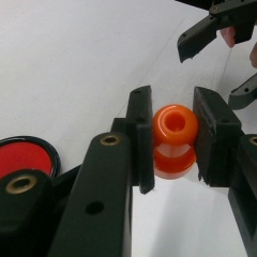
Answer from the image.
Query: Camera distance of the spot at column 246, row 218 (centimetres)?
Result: It's 6.8 cm away.
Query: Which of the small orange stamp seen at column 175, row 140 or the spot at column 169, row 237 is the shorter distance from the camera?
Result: The small orange stamp seen at column 175, row 140 is closest.
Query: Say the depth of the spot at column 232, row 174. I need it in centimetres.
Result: Approximately 7.9 cm.
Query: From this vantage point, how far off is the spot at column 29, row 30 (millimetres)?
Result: 330 mm, roughly.
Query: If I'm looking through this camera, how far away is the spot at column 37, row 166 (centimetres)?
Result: It's about 19.6 cm away.
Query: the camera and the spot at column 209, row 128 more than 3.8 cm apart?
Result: Yes.
